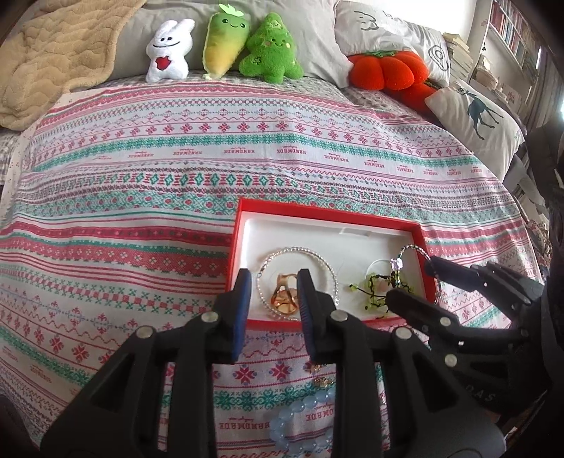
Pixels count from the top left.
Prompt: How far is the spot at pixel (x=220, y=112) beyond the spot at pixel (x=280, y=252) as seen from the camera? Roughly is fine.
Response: approximately 13 cm

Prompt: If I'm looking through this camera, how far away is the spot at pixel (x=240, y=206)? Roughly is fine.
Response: approximately 17 cm

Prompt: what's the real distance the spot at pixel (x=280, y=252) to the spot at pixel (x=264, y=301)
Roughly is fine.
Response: approximately 4 cm

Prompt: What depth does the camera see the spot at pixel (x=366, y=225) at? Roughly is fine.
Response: approximately 19 cm

